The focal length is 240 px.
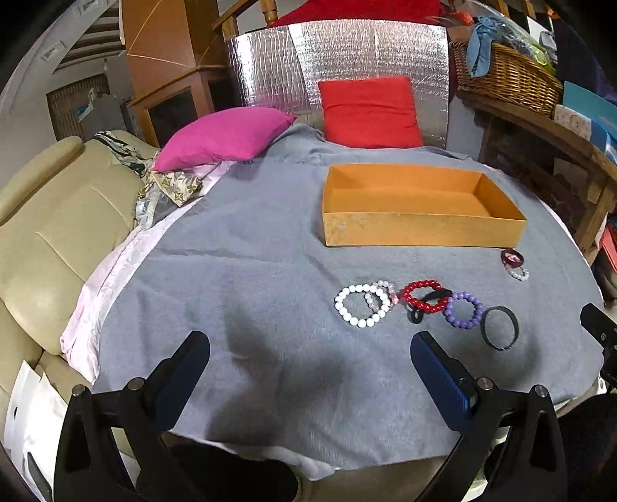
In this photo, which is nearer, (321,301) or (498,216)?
(321,301)

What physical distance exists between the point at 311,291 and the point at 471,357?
8.84 inches

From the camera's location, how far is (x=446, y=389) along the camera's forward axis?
6.8cm

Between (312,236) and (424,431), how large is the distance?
33.3 cm

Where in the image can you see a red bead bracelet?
[422,295]

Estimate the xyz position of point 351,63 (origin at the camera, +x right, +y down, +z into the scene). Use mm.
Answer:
(189, -878, 740)

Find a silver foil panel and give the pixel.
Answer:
(347, 58)

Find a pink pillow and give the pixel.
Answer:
(228, 137)

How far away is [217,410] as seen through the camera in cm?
21.9

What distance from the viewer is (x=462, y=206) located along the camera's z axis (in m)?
0.408

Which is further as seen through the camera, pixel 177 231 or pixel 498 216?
pixel 177 231

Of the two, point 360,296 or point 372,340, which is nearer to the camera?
point 372,340

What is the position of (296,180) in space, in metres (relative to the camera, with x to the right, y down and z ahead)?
(-0.030, -0.218, 0.580)

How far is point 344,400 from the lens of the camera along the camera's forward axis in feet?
0.701

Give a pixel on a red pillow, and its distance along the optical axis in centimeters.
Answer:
(370, 112), 78.2 centimeters

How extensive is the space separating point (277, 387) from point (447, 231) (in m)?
0.321

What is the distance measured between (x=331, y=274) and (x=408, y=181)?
0.298 m

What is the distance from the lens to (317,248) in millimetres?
380

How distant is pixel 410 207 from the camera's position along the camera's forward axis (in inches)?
16.61

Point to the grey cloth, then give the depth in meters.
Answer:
[251,270], 0.360 meters

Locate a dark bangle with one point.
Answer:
(500, 327)

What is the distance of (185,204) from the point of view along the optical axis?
25.75 inches

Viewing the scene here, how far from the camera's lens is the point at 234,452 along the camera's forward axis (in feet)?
0.616
